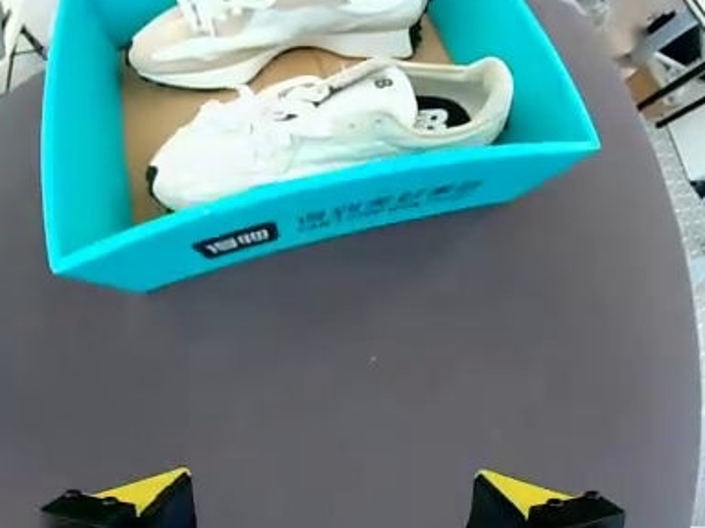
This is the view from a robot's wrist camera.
The distance from the point at (120, 61) to the shoebox at (326, 206) is 0.324 meters.
The distance from the point at (111, 401) to the point at (385, 372) is 0.256 meters.
The distance from the point at (251, 297) to the point at (516, 466) is 0.309 meters.
The distance from the point at (367, 230) to the point at (584, 258) is 0.245 meters.
